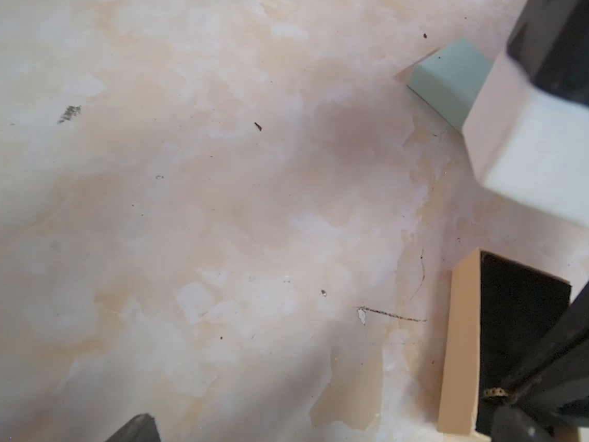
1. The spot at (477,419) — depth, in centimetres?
12.9cm
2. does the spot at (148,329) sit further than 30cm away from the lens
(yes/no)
No
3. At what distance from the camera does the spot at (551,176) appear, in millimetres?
66mm
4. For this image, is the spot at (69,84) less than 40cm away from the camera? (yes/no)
Yes
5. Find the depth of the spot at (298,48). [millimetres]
239mm
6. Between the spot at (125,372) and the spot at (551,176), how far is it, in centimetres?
15.8cm
